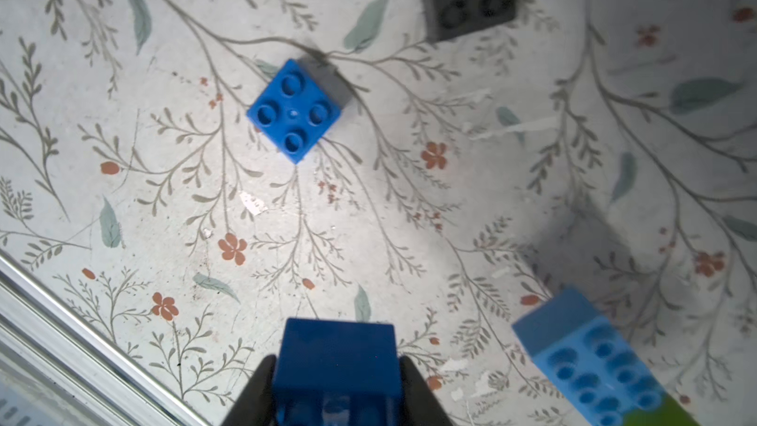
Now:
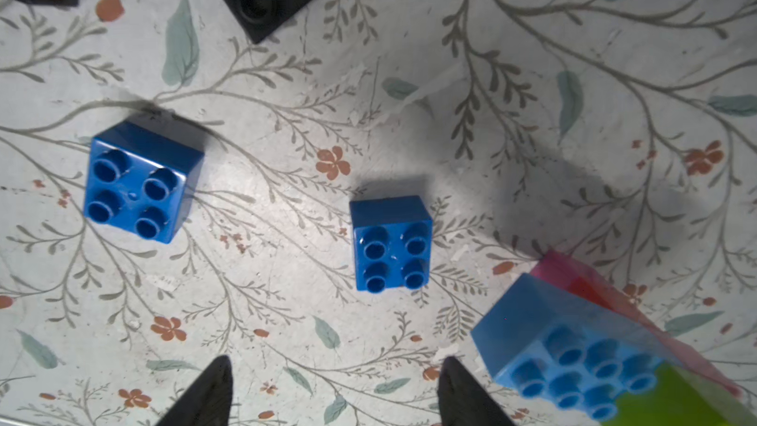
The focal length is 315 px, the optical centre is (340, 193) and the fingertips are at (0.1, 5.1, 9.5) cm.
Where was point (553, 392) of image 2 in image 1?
[575, 385]
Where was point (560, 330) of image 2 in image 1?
[599, 326]
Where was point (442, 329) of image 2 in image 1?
[459, 340]
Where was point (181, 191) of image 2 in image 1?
[325, 127]
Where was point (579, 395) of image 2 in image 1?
[595, 395]
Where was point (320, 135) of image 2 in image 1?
[435, 129]
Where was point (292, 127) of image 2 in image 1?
[417, 115]
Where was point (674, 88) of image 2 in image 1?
[701, 197]
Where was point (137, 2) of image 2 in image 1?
out of view
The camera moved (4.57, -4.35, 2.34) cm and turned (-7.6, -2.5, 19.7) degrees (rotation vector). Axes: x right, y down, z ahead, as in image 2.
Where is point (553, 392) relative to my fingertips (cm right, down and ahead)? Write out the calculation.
Match in image 1: (575, 385)
Lens distortion: small
With the camera's turn undone = (575, 385) rotated by (7.6, 2.5, -19.7) degrees = (628, 250)
Shift in y = 250 − 392 = -142 px
Pixels from centre = 250 − 193 = 57 px
Depth = (focal length × move down − pixels from centre × move ahead) ÷ shift = (315 × (-4.35) − 57 × 2.34) ÷ (-142) = (-1370.25 − 133.38) ÷ (-142) = -1503.63 ÷ (-142) = 10.6 cm
Right of the camera ≈ 7.2 cm
Down from the camera ≈ 6.3 cm
Offset = (right, down, depth) − fingertips = (7.2, 6.3, 10.6) − (0.1, 5.1, 9.5) = (7.1, 1.2, 1.1) cm
Between the fingers? no
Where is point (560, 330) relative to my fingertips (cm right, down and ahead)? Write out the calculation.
Match in image 1: (599, 326)
Lens distortion: small
With the camera's turn undone = (599, 326) rotated by (7.6, 2.5, -19.7) degrees = (638, 188)
Shift in y = 188 − 330 = -142 px
Pixels from centre = 188 − 193 = -5 px
Depth = (focal length × move down − pixels from centre × move ahead) ÷ shift = (315 × (-4.35) − (-5) × 2.34) ÷ (-142) = (-1370.25 − (-11.7)) ÷ (-142) = -1358.55 ÷ (-142) = 9.6 cm
Right of the camera ≈ 6.7 cm
Down from the camera ≈ 3.9 cm
Offset = (right, down, depth) − fingertips = (6.7, 3.9, 9.6) − (0.1, 5.1, 9.5) = (6.6, -1.2, 0.1) cm
Between the fingers? no
